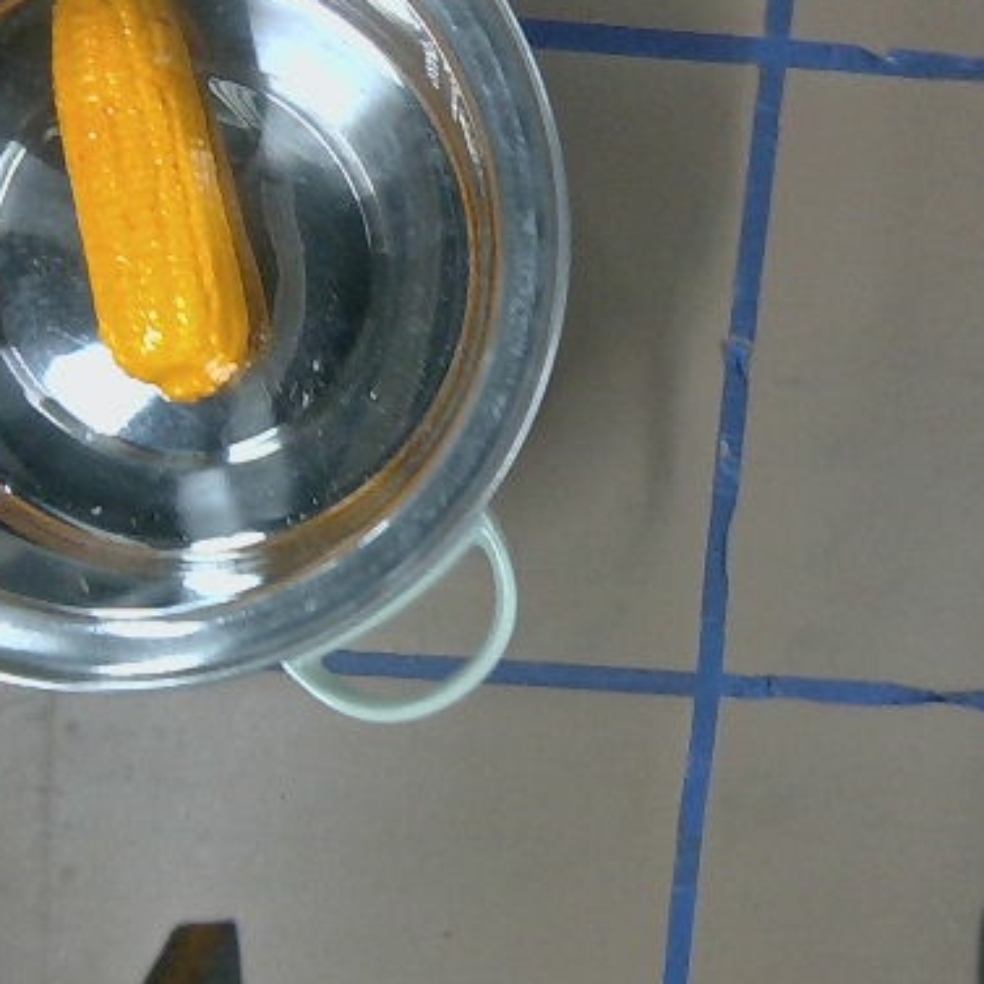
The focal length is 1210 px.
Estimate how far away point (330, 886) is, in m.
0.47
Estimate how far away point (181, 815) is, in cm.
46.7
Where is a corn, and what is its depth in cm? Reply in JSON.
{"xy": [173, 270], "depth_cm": 35.0}
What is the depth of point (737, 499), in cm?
45.9
